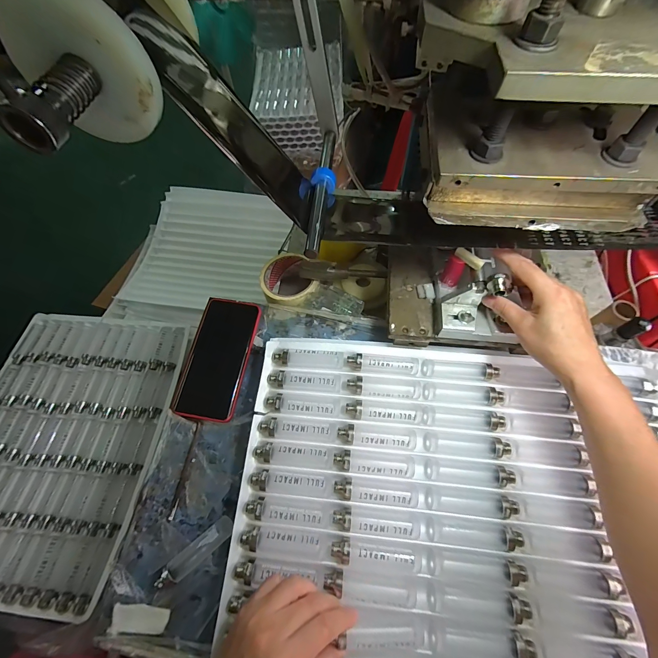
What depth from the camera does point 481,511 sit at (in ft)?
0.995

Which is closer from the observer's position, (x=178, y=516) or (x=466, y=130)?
(x=466, y=130)

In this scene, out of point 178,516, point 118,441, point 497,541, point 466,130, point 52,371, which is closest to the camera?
point 466,130

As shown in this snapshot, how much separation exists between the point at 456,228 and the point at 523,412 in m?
0.213

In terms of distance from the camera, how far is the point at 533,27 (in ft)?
0.551

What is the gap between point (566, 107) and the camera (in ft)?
0.858

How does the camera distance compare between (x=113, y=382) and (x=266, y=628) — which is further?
(x=113, y=382)

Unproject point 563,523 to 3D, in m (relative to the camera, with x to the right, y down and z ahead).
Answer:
(0.229, 0.190, 0.300)

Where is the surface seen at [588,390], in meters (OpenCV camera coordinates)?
(0.215, 0.051, 0.255)

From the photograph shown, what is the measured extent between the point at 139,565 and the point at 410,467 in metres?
0.307

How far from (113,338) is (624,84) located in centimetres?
75.5

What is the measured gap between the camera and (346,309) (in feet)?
1.459

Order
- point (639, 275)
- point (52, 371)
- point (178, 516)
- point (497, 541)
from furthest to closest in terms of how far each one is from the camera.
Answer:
point (639, 275)
point (52, 371)
point (178, 516)
point (497, 541)

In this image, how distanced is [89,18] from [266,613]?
406mm

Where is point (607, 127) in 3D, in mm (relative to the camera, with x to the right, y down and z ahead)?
(223, -161, 246)

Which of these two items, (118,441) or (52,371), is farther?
(52,371)

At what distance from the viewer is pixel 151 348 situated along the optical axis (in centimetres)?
59.5

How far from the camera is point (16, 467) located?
0.515m

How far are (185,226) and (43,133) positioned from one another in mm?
815

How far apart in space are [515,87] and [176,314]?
2.760 ft

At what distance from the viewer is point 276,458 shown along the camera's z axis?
0.333m

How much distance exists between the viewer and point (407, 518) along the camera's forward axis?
302 mm

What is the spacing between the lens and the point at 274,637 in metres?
0.235
